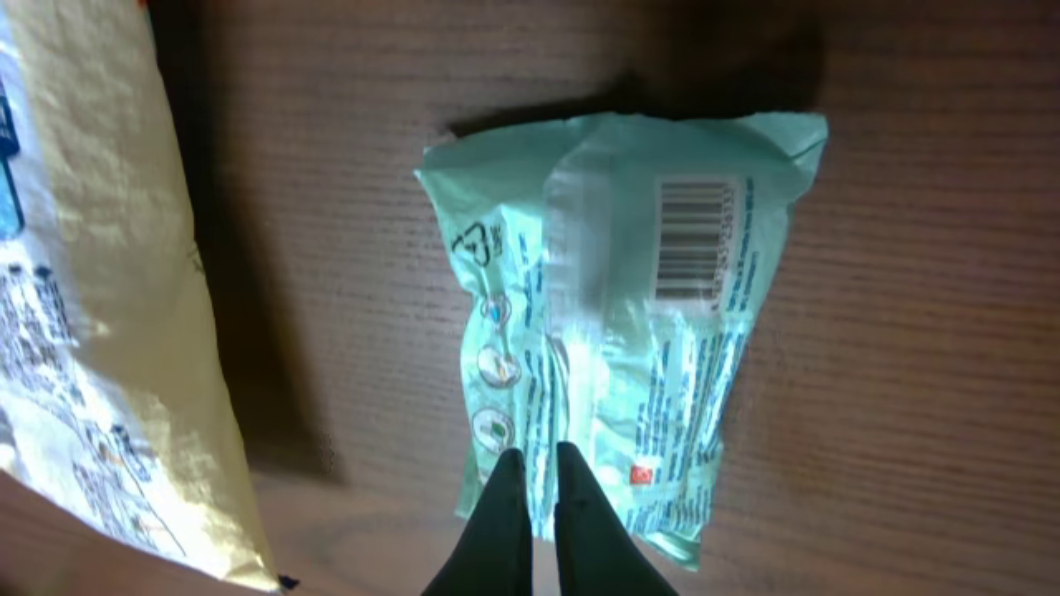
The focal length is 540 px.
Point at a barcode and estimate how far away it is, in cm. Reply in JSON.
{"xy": [693, 199], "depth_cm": 10.1}
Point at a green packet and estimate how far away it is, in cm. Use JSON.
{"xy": [613, 214], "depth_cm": 10.3}
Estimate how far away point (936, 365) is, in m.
0.13
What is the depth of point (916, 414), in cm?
14.1
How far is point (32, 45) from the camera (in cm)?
8.9
